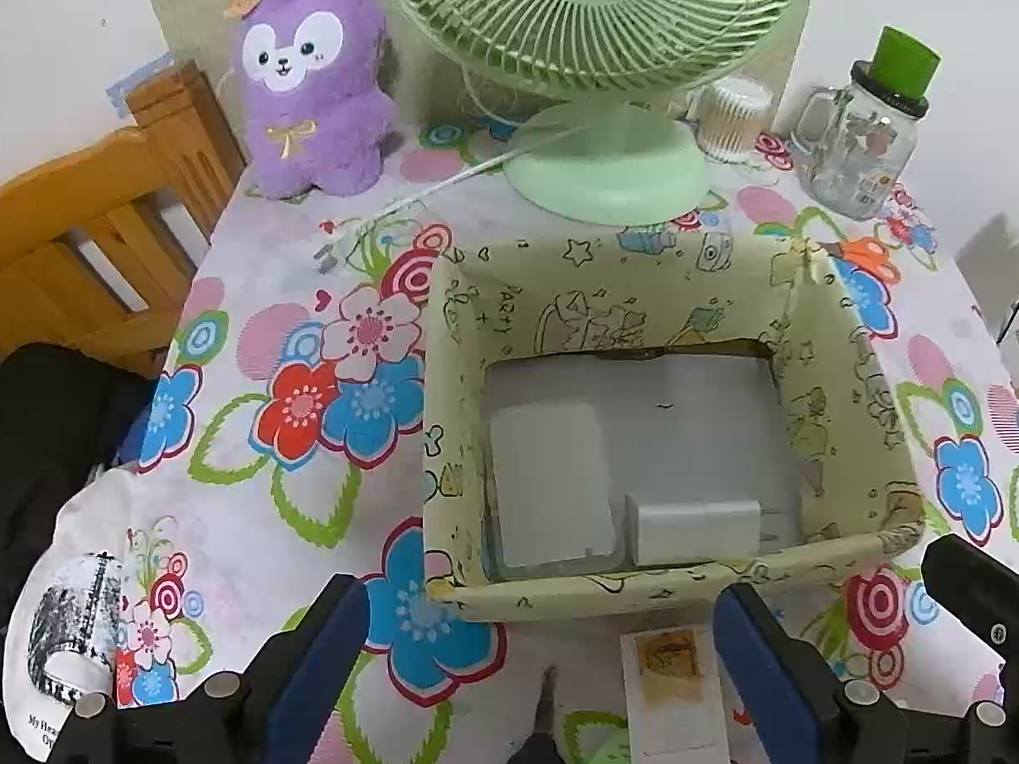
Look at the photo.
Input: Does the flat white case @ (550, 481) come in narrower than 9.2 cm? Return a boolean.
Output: true
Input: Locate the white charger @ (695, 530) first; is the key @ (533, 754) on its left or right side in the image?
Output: left
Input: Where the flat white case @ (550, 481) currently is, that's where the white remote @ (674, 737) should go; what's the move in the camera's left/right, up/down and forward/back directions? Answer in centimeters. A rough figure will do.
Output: left 5 cm, up 11 cm and forward 4 cm
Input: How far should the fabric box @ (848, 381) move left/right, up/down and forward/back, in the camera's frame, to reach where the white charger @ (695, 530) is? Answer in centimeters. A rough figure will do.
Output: left 8 cm, down 7 cm and forward 0 cm
